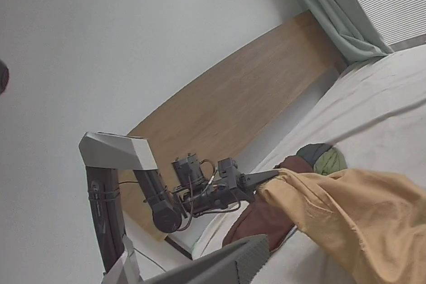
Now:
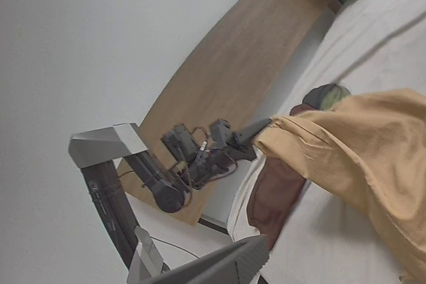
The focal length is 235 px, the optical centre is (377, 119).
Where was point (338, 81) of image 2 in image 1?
[334, 143]
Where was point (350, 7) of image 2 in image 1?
[354, 72]
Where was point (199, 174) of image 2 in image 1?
[200, 204]
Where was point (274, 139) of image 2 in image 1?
[279, 191]
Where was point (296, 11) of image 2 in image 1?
[305, 62]
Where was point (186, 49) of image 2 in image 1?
[196, 70]
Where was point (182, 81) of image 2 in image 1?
[185, 100]
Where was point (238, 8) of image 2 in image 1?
[254, 46]
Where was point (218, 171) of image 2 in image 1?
[220, 206]
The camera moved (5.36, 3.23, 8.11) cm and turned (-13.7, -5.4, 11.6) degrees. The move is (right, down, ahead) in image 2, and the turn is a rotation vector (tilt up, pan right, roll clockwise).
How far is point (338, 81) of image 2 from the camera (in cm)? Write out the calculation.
Match in image 1: (334, 143)
Lens distortion: small
Without the rotation = (334, 143) rotated by (13.7, 5.4, -11.6) degrees = (356, 93)
Parallax in x = 356 - 338 = 18 px
Pixels from centre = 356 - 377 = -21 px
Depth = (focal length * move right - pixels from centre * move ahead) / parallax = (235 * 5.36 - (-21) * 8.11) / 18 = (1259.6 - (-170.31)) / 18 = 1429.91 / 18 = 79.4 cm
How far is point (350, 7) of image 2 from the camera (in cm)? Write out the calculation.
Match in image 1: (354, 72)
Lens distortion: too large to triangulate
Estimated depth ~ 126.2 cm
